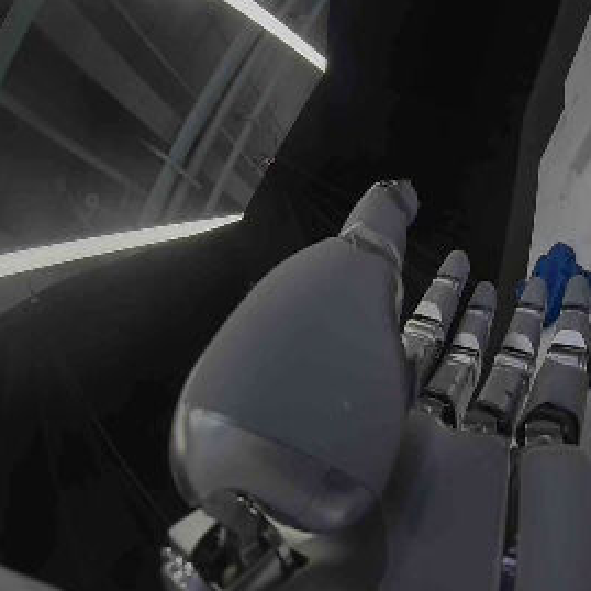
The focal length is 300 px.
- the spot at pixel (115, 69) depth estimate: 1936 mm.
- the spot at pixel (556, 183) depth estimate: 192 mm.
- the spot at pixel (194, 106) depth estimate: 2745 mm.
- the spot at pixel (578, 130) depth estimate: 141 mm.
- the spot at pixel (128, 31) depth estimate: 1836 mm.
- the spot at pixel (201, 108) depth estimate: 2754 mm.
